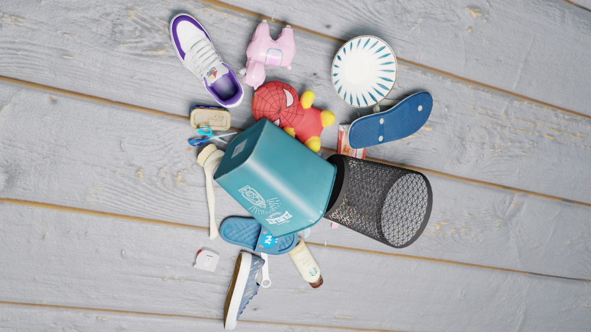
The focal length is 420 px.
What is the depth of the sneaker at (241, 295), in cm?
118.2
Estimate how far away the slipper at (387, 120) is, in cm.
114.5
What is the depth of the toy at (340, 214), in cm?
120.8
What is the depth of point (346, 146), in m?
1.139
